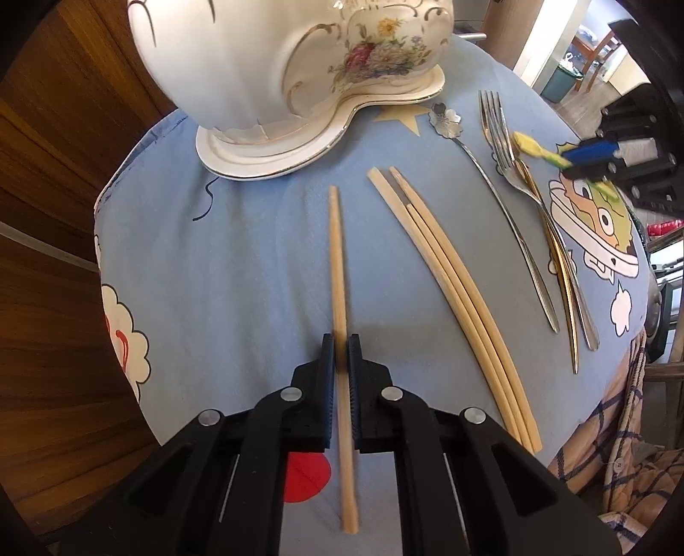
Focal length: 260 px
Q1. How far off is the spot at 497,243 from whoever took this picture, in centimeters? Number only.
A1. 13.5

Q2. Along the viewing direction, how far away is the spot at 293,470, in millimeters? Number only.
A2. 110

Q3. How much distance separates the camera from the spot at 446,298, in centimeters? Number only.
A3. 12.8

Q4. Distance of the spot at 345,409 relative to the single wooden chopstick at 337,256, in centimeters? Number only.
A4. 7.6

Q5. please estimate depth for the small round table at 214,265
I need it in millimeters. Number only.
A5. 132

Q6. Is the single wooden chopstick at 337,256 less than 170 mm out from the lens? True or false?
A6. True.

